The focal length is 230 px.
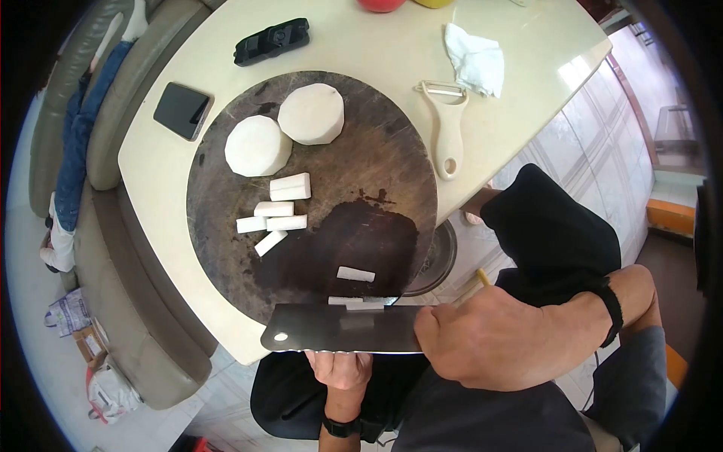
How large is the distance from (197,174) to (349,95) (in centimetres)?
21.3

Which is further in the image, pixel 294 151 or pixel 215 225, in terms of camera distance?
pixel 215 225

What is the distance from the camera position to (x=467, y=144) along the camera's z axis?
0.238m

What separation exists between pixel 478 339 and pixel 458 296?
71.3cm

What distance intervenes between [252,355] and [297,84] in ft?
1.331

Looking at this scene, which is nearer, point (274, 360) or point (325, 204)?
point (325, 204)

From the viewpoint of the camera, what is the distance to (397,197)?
0.729ft

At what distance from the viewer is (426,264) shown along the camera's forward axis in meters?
0.736

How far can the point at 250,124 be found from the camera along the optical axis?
185 mm

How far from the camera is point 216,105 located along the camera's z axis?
259 millimetres

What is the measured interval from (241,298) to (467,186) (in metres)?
0.312

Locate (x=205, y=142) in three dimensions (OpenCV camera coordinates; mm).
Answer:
(-197, -123, 230)

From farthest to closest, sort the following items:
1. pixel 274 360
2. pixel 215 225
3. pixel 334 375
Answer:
pixel 274 360 → pixel 215 225 → pixel 334 375

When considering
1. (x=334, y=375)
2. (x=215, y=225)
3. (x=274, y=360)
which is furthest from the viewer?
(x=274, y=360)

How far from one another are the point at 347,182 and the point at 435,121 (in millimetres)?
130

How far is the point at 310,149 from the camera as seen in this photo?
223 millimetres

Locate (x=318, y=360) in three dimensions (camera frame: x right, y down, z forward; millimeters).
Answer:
(-42, 122, 207)

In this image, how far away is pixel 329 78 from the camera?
0.664 feet

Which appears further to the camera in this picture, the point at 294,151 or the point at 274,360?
the point at 274,360

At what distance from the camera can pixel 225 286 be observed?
0.861ft

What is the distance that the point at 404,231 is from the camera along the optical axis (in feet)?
0.744

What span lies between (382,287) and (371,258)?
0.034 metres

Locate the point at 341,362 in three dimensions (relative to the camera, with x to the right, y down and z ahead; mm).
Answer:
(-18, 122, 205)
